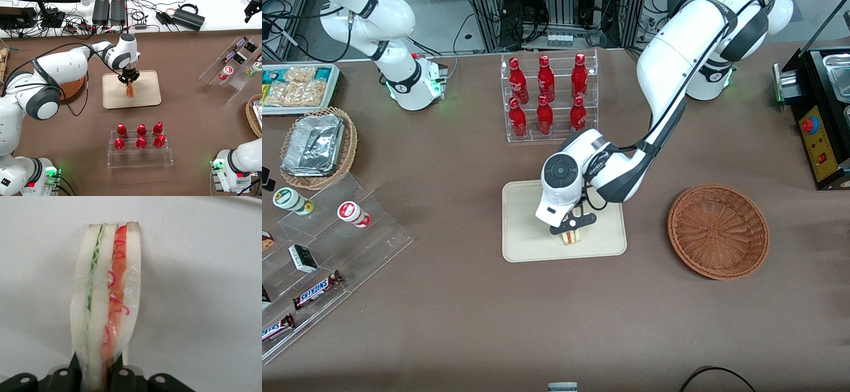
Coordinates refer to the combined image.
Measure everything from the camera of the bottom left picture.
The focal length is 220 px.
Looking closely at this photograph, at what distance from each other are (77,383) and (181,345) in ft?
0.473

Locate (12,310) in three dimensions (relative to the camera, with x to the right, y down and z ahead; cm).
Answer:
(-12.8, 1.8, 22.5)

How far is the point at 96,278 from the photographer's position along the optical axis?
16.3 centimetres

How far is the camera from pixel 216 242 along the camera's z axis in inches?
8.09

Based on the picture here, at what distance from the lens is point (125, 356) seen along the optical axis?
0.238 metres

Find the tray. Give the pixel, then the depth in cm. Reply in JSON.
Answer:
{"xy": [9, 262], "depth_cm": 20.9}

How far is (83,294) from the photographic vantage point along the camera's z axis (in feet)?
0.517

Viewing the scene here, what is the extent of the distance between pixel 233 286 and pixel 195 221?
0.247ft

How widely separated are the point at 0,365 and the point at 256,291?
293mm

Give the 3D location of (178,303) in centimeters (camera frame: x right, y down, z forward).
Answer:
(4.8, 0.9, 22.4)

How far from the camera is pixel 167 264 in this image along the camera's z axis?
0.211 m

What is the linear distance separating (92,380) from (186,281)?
0.435 ft

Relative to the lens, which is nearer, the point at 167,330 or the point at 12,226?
the point at 12,226

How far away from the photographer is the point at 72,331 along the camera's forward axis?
14.6 centimetres

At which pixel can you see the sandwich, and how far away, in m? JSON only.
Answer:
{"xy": [107, 301], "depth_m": 0.153}

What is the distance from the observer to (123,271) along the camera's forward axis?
16.6cm

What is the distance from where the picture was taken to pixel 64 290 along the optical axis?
219mm

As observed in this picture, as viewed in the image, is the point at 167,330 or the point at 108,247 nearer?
the point at 108,247

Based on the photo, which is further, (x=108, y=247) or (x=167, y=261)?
(x=167, y=261)
